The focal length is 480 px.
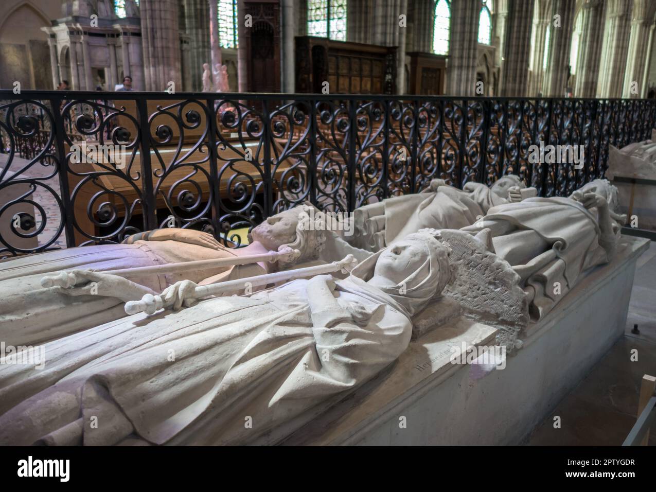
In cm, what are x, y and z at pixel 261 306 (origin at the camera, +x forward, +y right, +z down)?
(187, -26, 24)

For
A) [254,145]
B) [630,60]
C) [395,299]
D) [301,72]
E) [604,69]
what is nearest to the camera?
[395,299]

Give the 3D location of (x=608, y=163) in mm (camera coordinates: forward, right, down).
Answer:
(7900, 4602, -1355)

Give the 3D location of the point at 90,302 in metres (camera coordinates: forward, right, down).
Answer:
(1.89, -0.94, 0.22)

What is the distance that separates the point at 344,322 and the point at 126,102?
585 cm

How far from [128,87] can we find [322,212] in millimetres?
8373

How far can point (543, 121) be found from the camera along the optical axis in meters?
6.23

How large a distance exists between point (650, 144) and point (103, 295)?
8.96 metres

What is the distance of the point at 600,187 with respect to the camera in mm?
3932

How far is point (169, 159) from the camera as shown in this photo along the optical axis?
206 inches

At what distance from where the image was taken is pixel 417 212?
343cm

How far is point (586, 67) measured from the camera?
19994 millimetres

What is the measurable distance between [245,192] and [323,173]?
783 mm

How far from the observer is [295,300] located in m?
1.94

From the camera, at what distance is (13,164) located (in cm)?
796

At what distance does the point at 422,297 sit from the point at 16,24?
62.7ft

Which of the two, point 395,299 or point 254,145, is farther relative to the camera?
point 254,145

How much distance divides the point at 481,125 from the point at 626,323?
238 centimetres

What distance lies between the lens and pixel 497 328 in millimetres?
2435

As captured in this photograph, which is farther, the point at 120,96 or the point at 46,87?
the point at 46,87

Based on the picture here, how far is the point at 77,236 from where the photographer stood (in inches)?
200

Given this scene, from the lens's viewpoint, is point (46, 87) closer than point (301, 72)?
No

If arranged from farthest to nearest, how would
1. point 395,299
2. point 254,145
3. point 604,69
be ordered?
point 604,69
point 254,145
point 395,299
